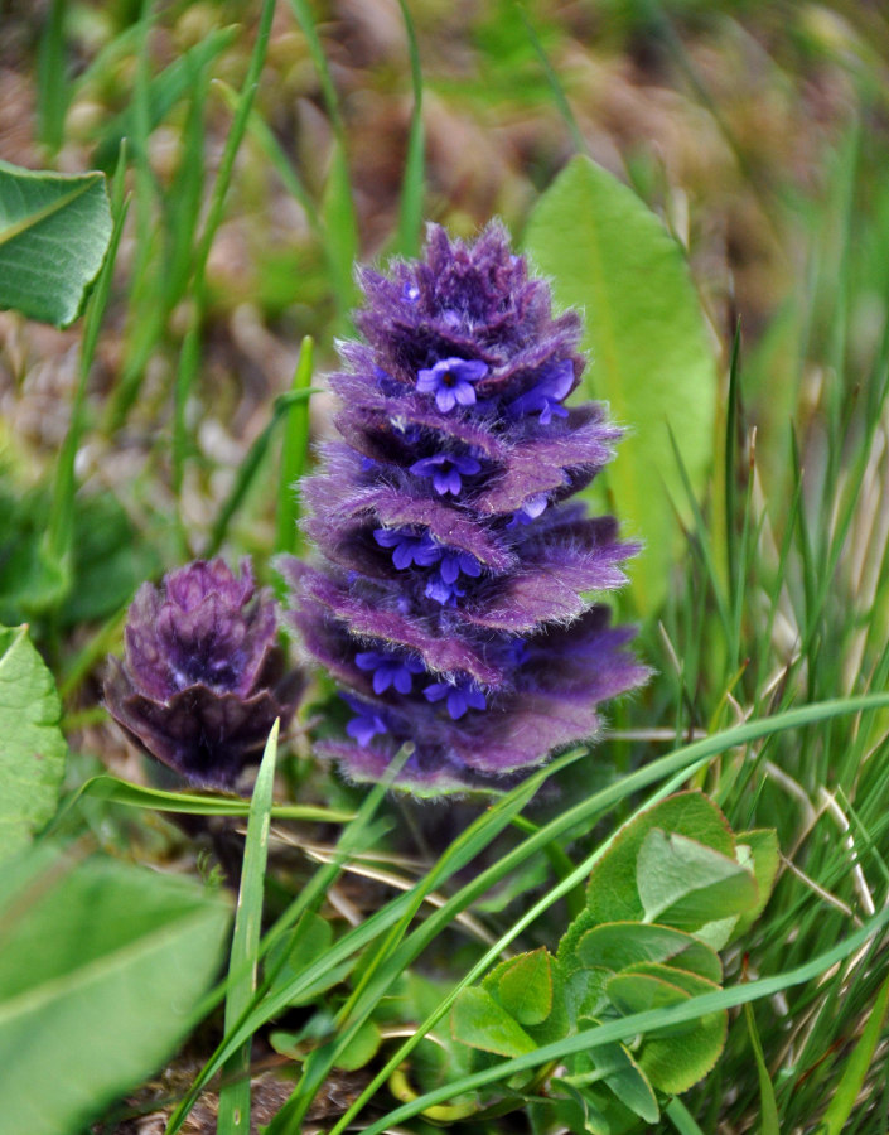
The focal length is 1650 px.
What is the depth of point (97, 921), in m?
0.165
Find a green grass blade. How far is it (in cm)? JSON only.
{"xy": [86, 358], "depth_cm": 24.2}
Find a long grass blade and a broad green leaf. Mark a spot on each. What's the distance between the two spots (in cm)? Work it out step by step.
Long grass blade: at (295, 454), depth ~ 24.7 cm
Broad green leaf: at (634, 353), depth ~ 26.9 cm
Offset in the image plane ~ 5.6 cm
Depth offset = 26.9 - 24.7 = 2.2 cm
Distance = sqrt(offset in the image plane**2 + depth offset**2) = sqrt(5.6**2 + 2.2**2) = 6.0 cm
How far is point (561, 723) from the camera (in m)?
0.213
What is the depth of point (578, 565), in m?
0.210
